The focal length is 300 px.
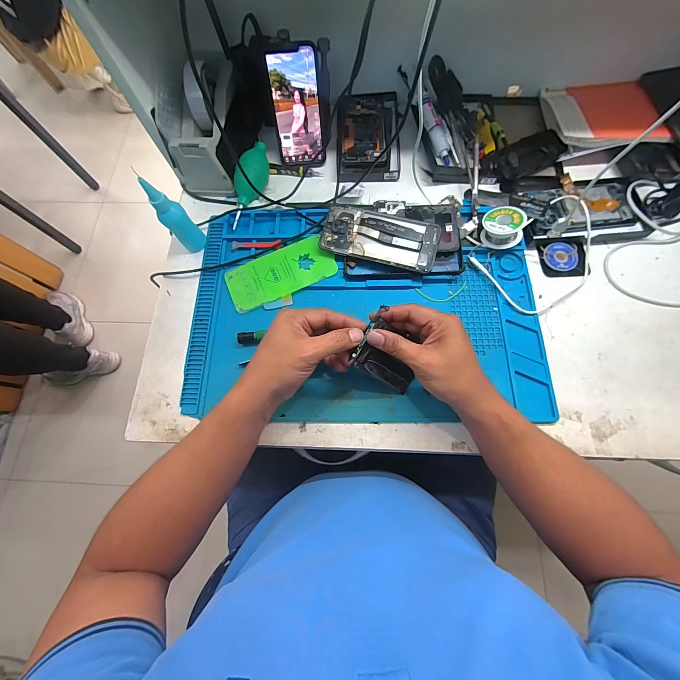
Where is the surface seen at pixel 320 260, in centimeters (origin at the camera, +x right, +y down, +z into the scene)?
(-2.9, -11.6, 44.3)

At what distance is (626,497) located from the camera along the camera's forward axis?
299mm

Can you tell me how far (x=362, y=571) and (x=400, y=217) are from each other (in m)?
0.42

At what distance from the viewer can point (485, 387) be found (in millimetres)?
312

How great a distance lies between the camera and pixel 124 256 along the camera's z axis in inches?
55.38

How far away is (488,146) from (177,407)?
621 millimetres

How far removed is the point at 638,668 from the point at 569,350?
12.09 inches

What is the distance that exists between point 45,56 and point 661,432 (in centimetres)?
231.4

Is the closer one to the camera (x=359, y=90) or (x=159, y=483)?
(x=159, y=483)

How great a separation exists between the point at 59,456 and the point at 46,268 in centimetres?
78.3

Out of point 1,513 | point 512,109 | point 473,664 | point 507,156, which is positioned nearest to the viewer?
point 473,664

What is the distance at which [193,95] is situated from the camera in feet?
1.45

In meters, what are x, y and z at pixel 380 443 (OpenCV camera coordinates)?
(0.051, 0.128, 0.375)

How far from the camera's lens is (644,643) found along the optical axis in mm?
216

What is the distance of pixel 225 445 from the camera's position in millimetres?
315

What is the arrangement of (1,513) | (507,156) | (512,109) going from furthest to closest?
(1,513) → (512,109) → (507,156)

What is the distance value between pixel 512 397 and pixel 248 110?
58.5 centimetres

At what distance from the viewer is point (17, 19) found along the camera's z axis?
1.21 meters

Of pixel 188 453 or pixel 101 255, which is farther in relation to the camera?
pixel 101 255

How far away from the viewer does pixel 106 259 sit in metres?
1.36

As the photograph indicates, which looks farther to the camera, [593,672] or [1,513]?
[1,513]

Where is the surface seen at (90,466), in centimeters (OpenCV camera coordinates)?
(-108.9, 55.2, 131.8)

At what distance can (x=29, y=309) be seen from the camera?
1.09 metres
